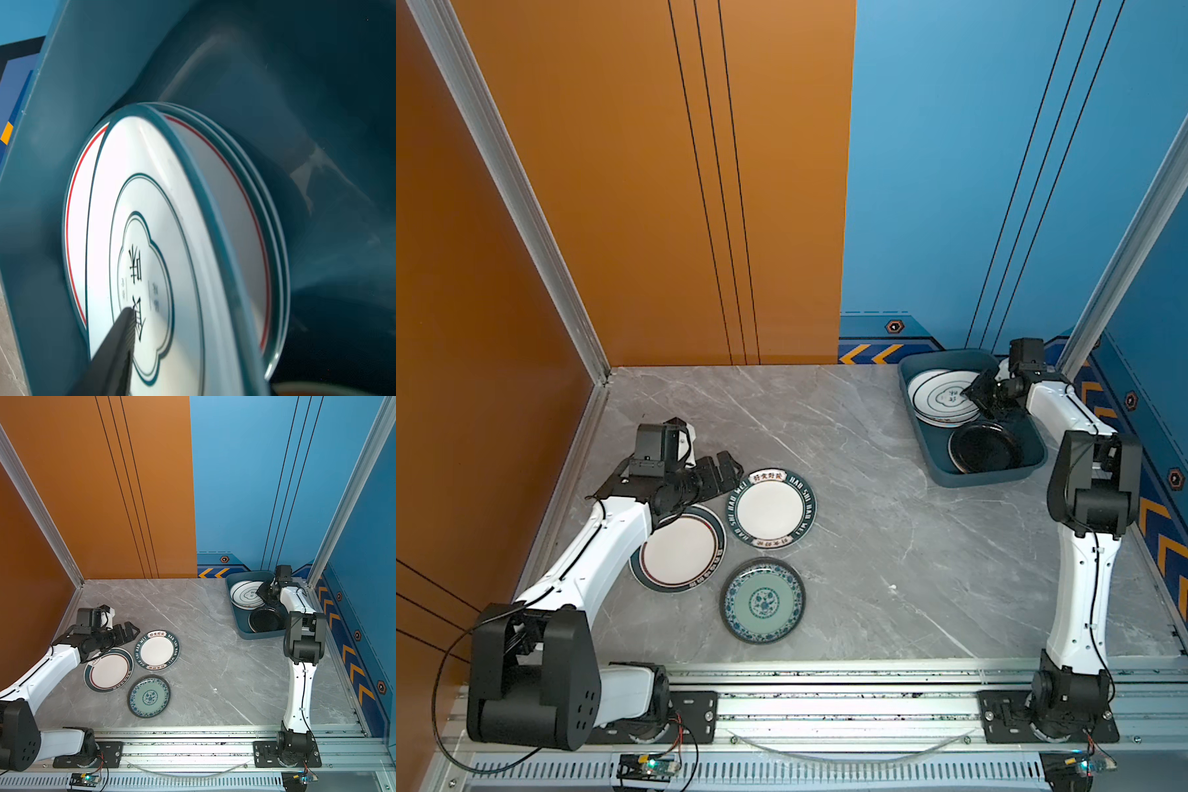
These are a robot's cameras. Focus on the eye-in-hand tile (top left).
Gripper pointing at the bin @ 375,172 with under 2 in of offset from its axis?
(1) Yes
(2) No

(2)

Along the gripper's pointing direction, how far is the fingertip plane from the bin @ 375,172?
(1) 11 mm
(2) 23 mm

(2)

